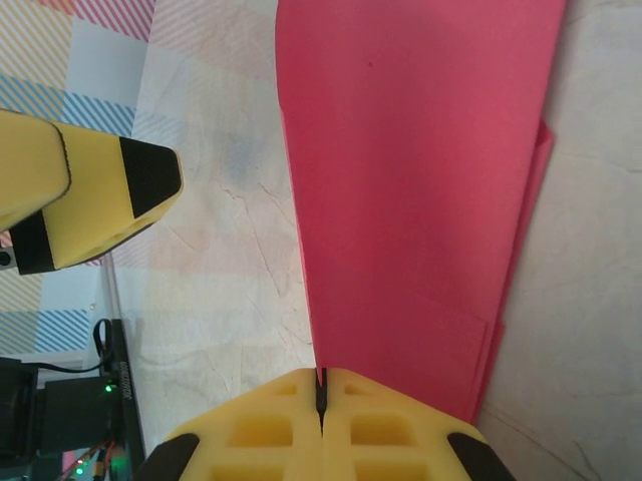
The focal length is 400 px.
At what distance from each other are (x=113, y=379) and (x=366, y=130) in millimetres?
367

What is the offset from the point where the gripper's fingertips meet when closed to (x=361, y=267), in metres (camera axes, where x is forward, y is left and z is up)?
(0.023, -0.012, 0.028)

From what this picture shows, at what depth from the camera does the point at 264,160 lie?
18.2 centimetres

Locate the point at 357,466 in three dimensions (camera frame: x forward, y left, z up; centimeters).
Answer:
(5.5, -0.6, -3.2)

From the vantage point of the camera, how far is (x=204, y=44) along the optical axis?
0.274 meters

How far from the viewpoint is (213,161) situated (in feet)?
0.776

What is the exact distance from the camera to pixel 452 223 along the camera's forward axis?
3.69 inches

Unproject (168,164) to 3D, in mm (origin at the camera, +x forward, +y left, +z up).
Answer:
(138, 52, 27)

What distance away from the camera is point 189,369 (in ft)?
0.789

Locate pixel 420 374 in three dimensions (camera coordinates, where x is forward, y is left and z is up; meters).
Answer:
(0.098, -0.026, -0.033)

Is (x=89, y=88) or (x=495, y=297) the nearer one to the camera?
(x=495, y=297)

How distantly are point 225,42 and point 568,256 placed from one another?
232mm

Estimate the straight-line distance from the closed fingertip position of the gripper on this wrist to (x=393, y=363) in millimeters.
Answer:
22

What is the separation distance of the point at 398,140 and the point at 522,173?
1.44 inches

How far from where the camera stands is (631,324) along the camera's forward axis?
6.5cm

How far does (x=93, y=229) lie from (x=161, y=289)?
0.583 ft

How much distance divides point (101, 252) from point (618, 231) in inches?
6.34

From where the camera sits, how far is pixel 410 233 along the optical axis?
103mm

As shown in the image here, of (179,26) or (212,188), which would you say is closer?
(212,188)

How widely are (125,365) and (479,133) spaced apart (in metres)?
0.401

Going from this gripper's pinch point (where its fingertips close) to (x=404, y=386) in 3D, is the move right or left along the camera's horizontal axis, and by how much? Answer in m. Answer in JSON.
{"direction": "right", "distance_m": 0.021}

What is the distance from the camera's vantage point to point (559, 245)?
0.075 meters

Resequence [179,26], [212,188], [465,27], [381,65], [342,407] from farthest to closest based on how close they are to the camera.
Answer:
[179,26]
[212,188]
[381,65]
[465,27]
[342,407]

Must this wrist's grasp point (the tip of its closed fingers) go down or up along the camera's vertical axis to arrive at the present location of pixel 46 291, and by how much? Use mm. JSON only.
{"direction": "down", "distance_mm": 40}

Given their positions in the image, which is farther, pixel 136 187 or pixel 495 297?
pixel 136 187

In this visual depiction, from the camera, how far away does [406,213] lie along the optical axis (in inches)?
4.13

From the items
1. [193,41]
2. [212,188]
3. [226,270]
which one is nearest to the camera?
[226,270]
